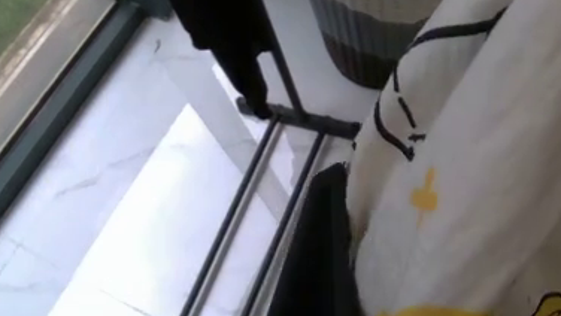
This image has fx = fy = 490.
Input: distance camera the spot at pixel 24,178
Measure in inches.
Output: 44.9
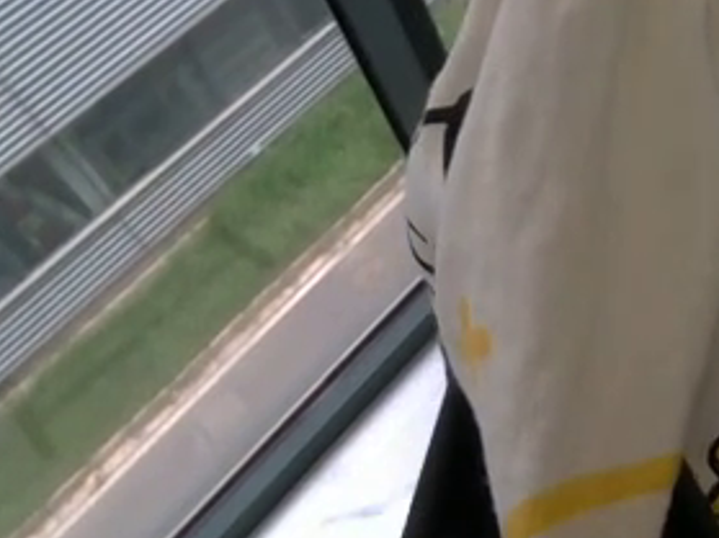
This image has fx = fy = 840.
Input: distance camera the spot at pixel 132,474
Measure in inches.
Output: 49.5
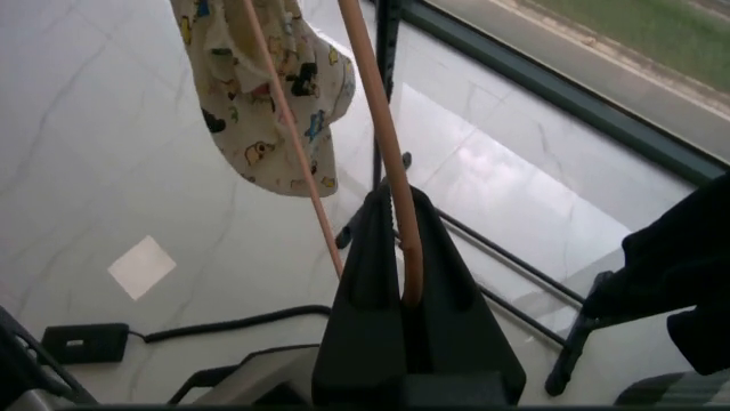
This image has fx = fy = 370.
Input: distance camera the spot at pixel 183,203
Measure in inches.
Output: 41.3
